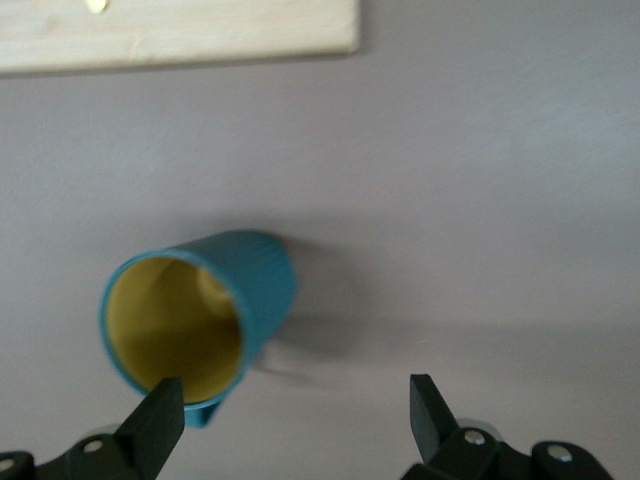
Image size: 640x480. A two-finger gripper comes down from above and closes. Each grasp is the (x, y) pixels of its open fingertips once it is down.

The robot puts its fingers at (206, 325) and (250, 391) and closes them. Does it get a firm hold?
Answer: Yes

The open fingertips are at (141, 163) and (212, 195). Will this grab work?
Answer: No

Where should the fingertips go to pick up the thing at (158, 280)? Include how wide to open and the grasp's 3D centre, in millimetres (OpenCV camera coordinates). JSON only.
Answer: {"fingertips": [[152, 234], [167, 378]], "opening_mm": 90, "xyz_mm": [-98, 40, 232]}

